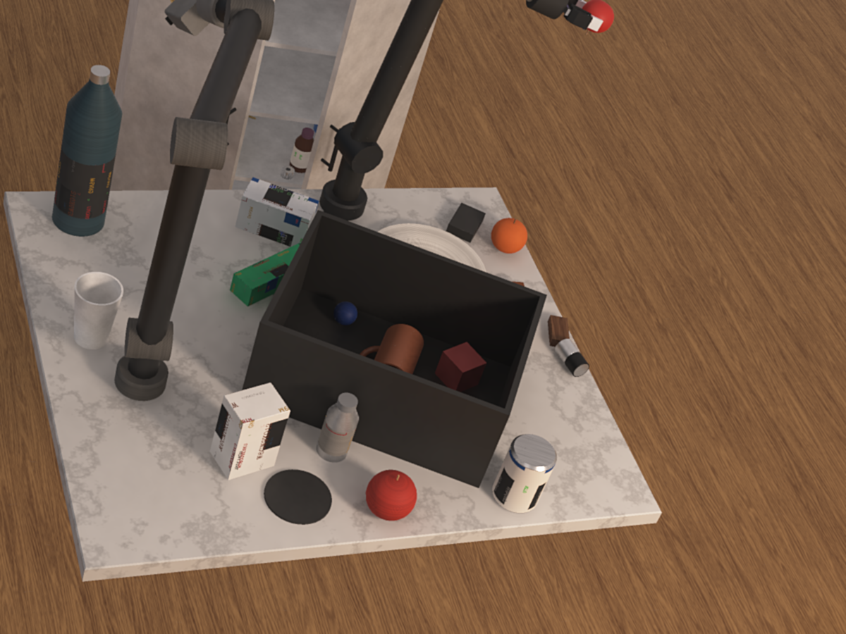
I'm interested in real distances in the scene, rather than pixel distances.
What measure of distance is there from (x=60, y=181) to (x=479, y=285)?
707 mm

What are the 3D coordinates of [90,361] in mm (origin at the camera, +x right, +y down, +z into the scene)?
(-516, 70, 2534)

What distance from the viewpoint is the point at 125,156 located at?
3874 millimetres

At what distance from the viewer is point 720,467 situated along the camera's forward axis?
400.2 centimetres

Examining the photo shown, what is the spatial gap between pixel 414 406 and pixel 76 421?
1.662ft

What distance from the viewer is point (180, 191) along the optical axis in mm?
2141

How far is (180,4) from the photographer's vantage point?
2.539m

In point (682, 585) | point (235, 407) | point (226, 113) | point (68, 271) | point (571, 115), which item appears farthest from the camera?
point (571, 115)

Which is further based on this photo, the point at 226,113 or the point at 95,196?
the point at 95,196

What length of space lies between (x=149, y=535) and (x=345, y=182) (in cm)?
83.4

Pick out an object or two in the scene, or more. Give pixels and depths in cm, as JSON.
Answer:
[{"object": "ball", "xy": [345, 313], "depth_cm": 270.8}, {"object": "coaster", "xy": [297, 496], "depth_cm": 243.8}]

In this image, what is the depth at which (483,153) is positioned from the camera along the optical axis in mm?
4693

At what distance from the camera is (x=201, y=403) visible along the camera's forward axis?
2.530 m

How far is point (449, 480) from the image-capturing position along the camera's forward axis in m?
2.546

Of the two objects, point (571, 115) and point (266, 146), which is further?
point (571, 115)

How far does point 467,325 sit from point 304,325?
272 mm

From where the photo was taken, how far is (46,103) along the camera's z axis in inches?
171.41

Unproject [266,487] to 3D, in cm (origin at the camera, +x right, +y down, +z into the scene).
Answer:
(-23.4, 25.4, 243.6)
